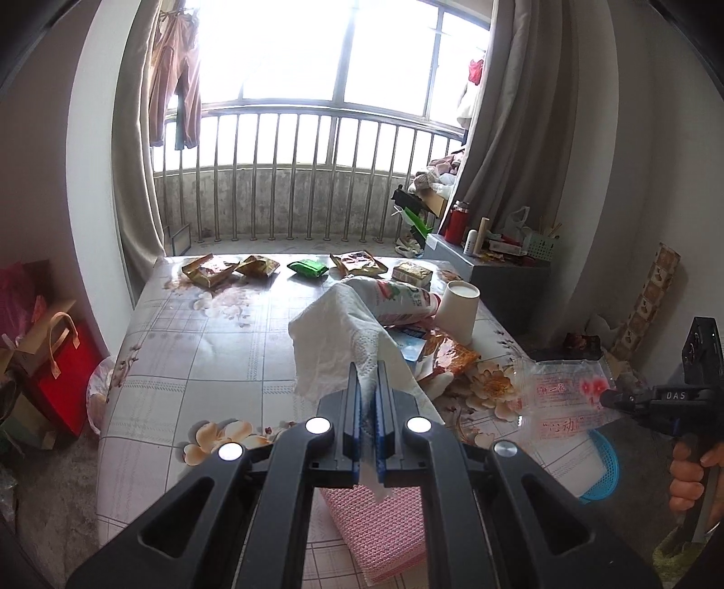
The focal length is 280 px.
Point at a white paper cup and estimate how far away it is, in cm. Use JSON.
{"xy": [458, 313], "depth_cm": 38.5}
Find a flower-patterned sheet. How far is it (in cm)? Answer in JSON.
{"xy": [204, 345], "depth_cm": 33.6}
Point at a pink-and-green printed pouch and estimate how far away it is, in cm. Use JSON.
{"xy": [398, 301], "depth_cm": 35.2}
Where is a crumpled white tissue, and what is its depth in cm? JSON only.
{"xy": [335, 335], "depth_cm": 14.8}
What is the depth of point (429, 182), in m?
1.480
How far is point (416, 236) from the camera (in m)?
1.456
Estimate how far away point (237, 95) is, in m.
1.378
